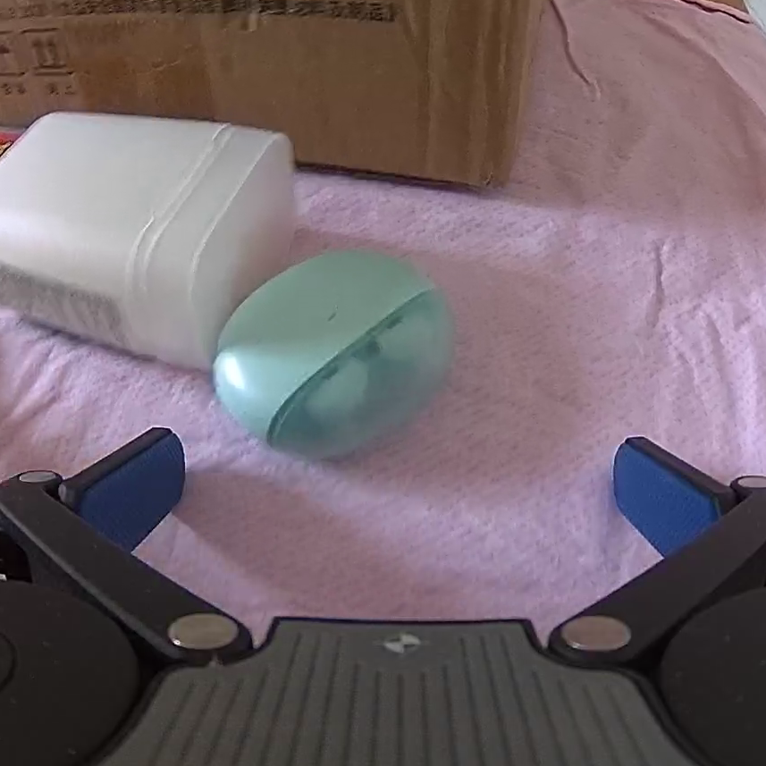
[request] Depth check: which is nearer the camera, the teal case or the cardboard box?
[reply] the teal case
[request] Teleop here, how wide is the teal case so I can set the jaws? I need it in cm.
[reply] 5.7 cm
